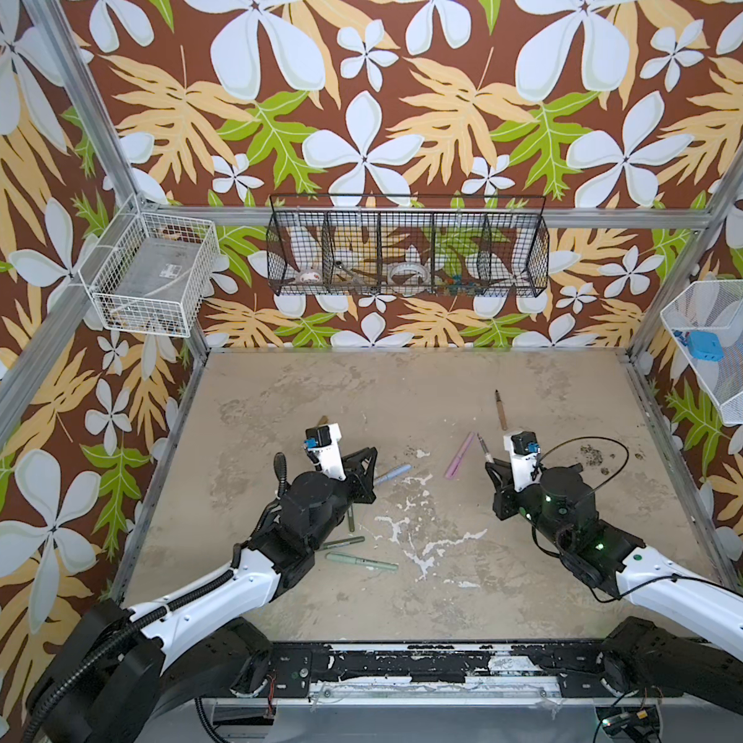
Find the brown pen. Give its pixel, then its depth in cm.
(501, 413), 109.6 cm
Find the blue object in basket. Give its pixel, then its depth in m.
(703, 345), 0.875 m
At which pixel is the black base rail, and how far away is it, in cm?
(574, 668), 75.9 cm
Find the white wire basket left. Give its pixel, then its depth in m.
(153, 273), 0.877 m
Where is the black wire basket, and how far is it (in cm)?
(381, 244), 98.4 cm
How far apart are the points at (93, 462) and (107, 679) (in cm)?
47.5
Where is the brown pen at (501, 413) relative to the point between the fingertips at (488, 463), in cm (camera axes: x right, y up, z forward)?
8.7, 8.1, 27.4
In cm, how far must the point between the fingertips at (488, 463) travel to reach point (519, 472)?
11.1
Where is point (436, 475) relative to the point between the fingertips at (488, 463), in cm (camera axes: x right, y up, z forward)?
-7.8, -5.0, 16.5
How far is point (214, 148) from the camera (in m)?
0.85
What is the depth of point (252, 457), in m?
1.03
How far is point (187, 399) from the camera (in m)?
1.18
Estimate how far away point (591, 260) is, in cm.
105.3
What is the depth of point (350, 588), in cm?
84.8
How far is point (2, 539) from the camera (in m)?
0.61
